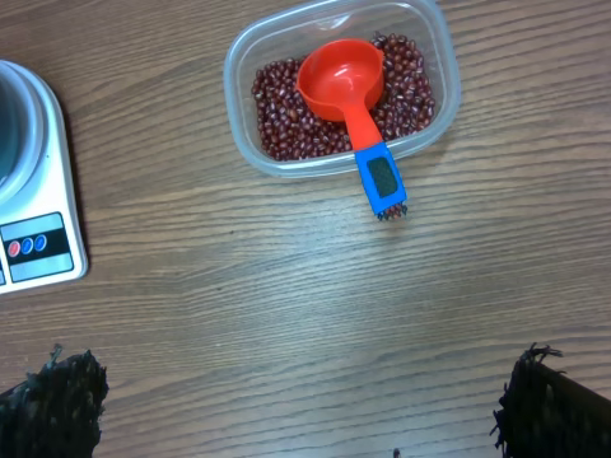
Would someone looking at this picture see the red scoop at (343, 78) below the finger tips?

nope

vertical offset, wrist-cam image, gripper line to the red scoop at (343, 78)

4.3 cm up

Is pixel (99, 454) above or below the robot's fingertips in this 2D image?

below

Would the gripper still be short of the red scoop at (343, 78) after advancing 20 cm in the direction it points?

yep

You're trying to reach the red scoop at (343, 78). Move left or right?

right

